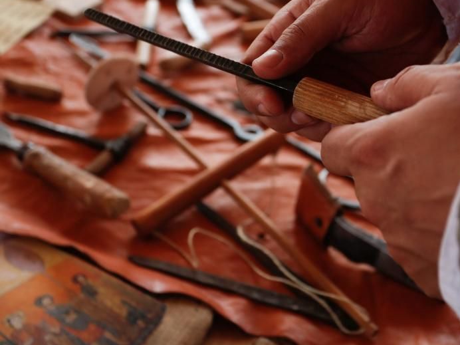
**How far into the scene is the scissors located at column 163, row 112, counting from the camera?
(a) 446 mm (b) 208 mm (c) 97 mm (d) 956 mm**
(d) 956 mm

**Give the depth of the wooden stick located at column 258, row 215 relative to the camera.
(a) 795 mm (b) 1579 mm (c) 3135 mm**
(a) 795 mm

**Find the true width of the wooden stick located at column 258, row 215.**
10 mm

